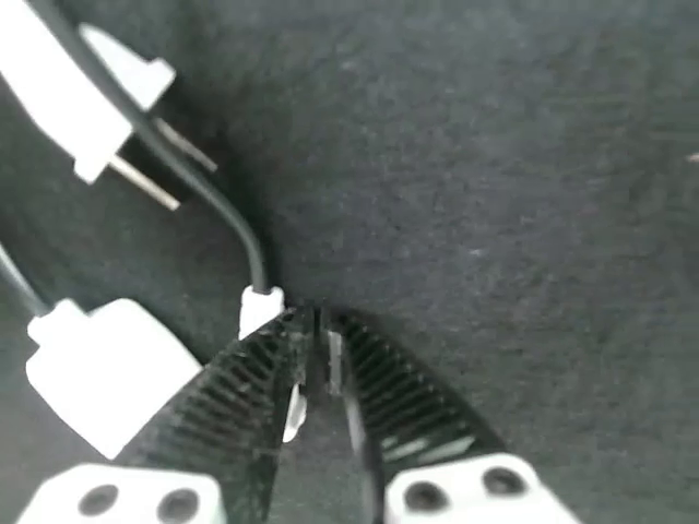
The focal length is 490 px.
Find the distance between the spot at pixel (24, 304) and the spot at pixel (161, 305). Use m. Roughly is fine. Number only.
0.04
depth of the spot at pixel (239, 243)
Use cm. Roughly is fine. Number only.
11
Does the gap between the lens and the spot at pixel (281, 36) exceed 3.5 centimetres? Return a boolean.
true
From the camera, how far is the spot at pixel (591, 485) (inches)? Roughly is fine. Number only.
6
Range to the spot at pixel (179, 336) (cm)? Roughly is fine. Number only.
13
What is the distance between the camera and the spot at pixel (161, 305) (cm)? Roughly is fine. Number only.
12
